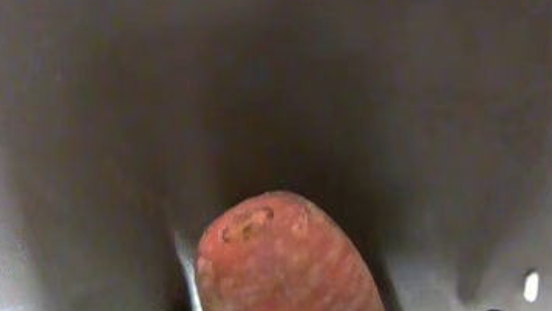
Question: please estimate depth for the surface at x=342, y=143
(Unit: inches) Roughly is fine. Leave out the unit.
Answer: 4

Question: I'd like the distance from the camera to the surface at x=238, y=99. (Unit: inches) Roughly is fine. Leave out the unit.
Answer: 3

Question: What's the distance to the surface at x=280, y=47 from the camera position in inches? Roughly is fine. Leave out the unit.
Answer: 3

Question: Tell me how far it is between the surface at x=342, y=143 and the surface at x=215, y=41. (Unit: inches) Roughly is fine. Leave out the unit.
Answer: 1

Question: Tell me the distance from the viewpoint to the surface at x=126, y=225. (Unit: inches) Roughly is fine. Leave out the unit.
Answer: 4

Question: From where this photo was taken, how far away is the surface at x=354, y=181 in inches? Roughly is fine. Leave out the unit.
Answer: 4

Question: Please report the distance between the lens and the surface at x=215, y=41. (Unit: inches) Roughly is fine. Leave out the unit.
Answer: 3

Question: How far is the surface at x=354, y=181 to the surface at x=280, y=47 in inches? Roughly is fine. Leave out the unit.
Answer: 1

